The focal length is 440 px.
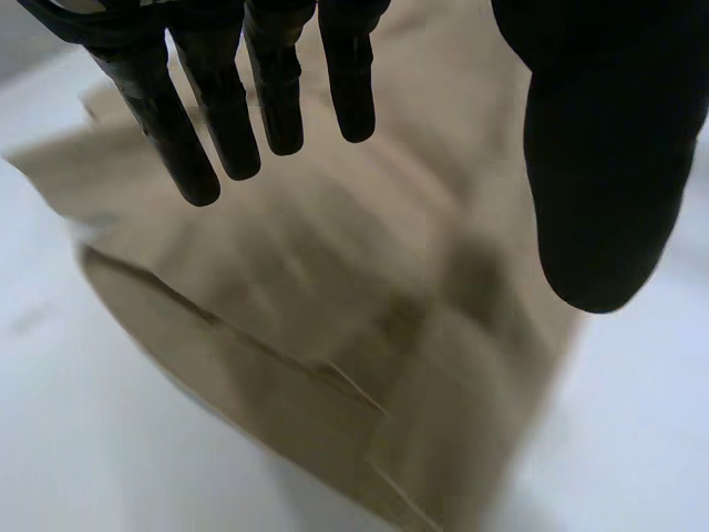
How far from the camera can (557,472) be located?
0.717 ft

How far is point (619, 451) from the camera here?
0.725ft

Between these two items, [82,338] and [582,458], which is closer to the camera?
[582,458]

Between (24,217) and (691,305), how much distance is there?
486 mm

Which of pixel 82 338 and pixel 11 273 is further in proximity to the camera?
pixel 11 273

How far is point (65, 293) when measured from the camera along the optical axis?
287 mm

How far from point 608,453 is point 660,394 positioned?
4.8 centimetres

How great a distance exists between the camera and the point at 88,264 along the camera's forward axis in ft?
0.99

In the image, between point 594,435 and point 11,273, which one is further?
point 11,273

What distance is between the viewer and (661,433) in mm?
224

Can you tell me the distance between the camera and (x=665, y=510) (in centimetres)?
20.4

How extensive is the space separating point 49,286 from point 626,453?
0.37 meters

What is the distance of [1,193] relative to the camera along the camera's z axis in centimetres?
37.1

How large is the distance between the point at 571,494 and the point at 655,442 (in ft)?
0.18

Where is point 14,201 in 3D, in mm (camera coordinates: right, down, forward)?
(-285, -58, 361)

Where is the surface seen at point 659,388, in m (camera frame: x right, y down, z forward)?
(0.168, 0.066, 0.238)

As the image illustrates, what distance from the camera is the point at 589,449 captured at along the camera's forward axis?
223mm
